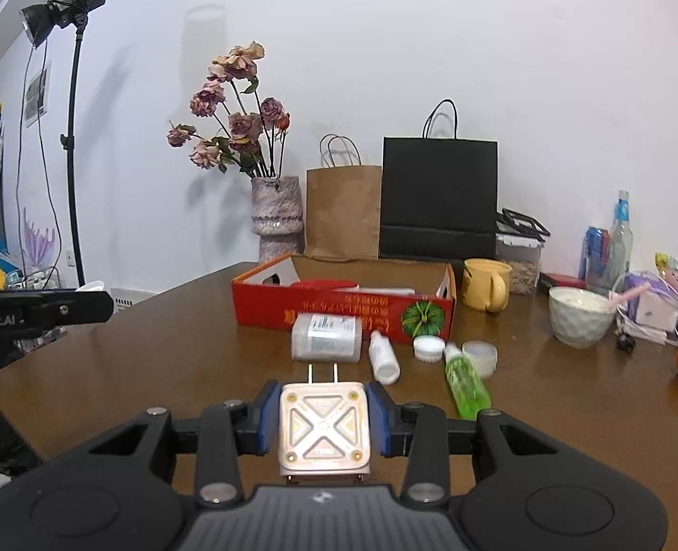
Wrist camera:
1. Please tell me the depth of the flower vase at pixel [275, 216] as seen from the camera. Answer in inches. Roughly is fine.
34
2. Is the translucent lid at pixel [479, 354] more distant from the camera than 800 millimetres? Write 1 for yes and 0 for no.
0
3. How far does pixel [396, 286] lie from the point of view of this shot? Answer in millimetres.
688
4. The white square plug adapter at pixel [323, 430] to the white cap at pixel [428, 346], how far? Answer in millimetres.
345
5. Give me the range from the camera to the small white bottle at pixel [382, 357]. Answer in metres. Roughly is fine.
0.39
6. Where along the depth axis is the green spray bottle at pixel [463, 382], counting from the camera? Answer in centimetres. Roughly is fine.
33
